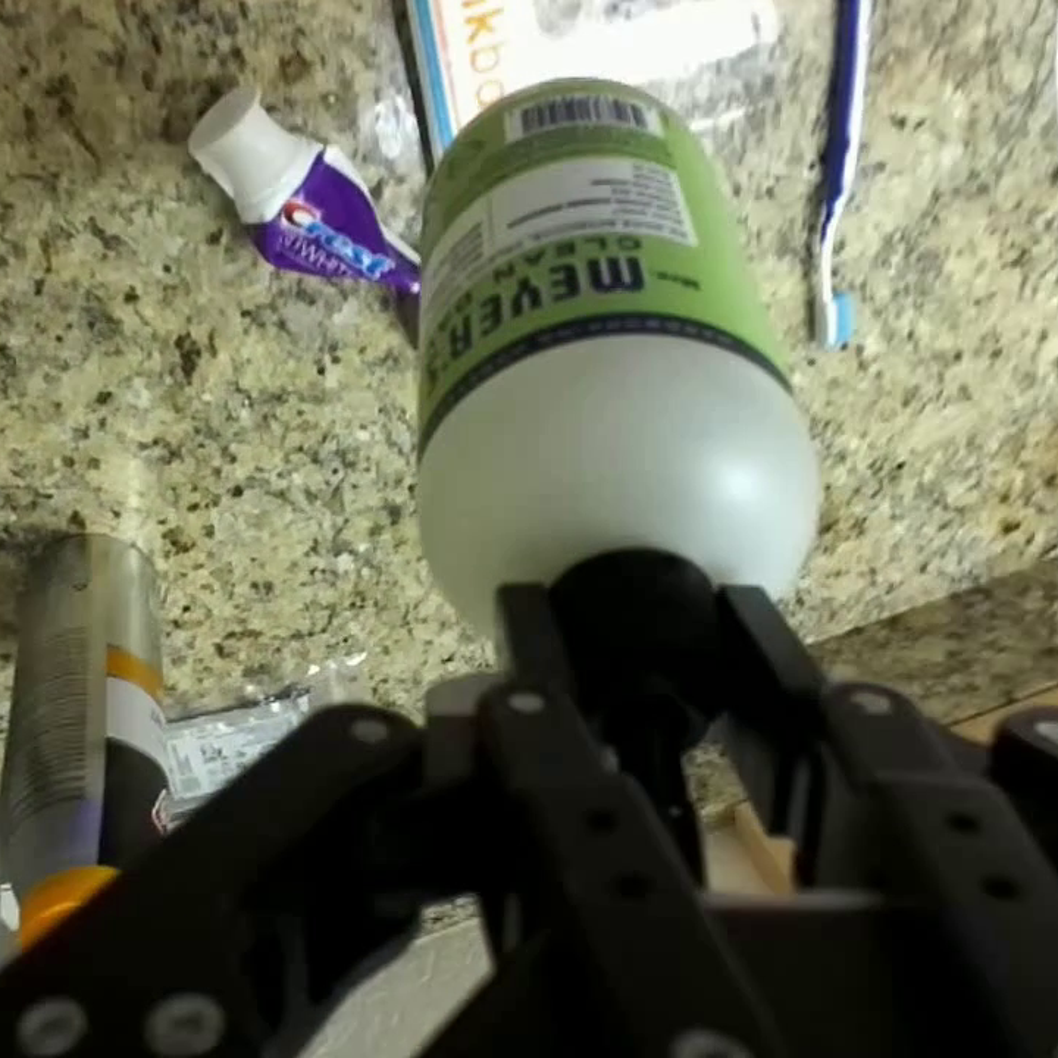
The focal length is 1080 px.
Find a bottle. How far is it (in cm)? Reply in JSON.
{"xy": [601, 278], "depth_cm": 17.0}
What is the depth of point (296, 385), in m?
0.423
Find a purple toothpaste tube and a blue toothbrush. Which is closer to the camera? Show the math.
Purple toothpaste tube: at (337, 229), depth ≈ 36.7 cm
Blue toothbrush: at (838, 163), depth ≈ 42.4 cm
Comparison: 36.7 < 42.4
Answer: purple toothpaste tube
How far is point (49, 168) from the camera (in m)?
0.364
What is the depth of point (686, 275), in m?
0.173
